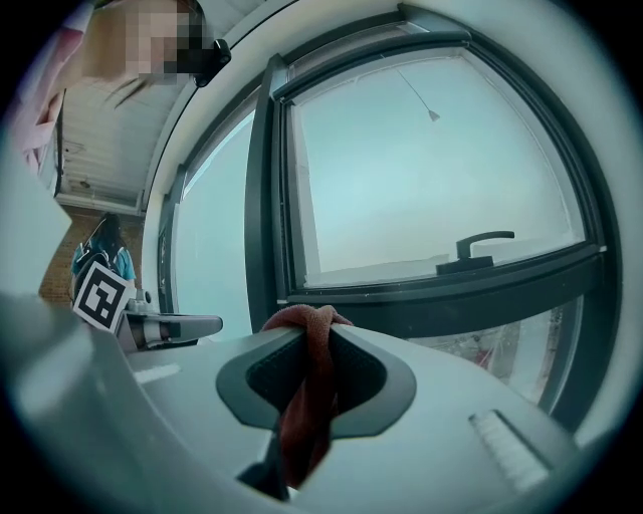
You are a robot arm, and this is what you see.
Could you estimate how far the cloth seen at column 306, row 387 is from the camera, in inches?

3.5 in.

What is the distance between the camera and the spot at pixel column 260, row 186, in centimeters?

39.4 cm.

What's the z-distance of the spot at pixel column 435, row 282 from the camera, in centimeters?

23.1 cm.

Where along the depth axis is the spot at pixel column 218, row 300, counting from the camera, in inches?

27.2 in.

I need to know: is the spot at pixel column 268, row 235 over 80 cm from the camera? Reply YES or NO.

NO.

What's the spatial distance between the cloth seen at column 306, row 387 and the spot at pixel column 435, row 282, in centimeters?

26.0 cm.

